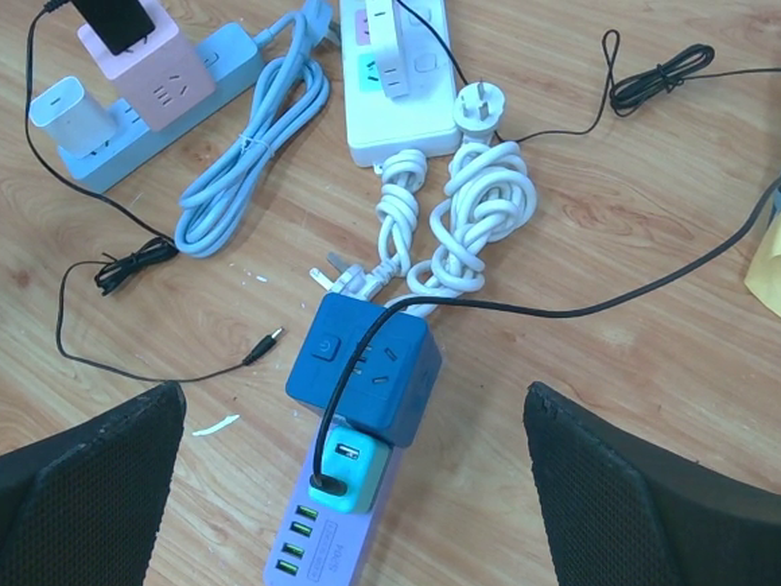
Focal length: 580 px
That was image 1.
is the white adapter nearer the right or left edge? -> Left
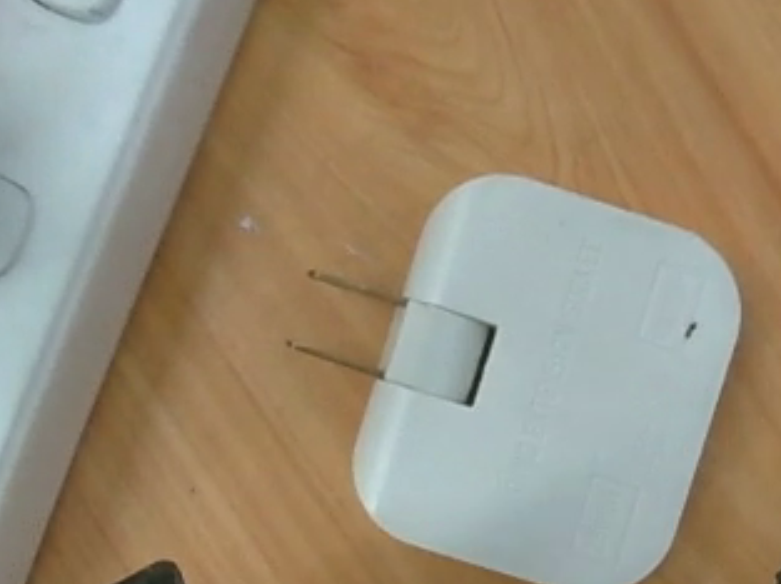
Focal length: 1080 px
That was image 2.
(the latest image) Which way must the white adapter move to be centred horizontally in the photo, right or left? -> Left
